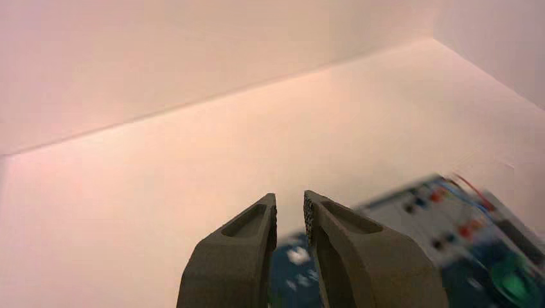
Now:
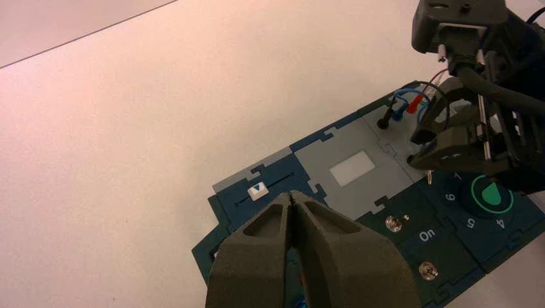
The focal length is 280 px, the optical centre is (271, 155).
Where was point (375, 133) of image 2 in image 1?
[402, 217]
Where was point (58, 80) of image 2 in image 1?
[138, 144]
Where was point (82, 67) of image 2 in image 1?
[158, 135]
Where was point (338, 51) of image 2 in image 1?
[370, 142]
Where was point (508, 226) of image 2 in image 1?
out of view
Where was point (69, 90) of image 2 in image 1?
[145, 152]
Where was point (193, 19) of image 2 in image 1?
[250, 106]
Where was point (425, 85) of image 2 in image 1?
[447, 179]
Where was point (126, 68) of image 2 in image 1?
[192, 139]
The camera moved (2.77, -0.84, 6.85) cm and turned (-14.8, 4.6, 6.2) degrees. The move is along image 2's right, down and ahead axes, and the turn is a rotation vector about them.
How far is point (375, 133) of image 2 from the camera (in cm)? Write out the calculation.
Same point in image 1: (402, 217)
Lens distortion: small
Without the rotation = (402, 217) rotated by (14.8, -4.6, -6.2) degrees = (375, 130)
Parallax in y = 130 - 133 = -3 px, too small to triangulate
Estimated depth ~ 33.6 cm
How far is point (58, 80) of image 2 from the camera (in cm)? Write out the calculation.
Same point in image 1: (138, 144)
Lens distortion: small
Without the rotation = (138, 144) rotated by (14.8, -4.6, -6.2) degrees = (99, 84)
Parallax in x = 99 - 58 = 41 px
Pixels from centre = 99 - 271 = -172 px
Depth = (focal length * move right - pixels from centre * move ahead) / parallax = (280 * 2.77 - (-172) * 6.85) / 41 = (775.6 - (-1178.2)) / 41 = 1953.8 / 41 = 47.7 cm
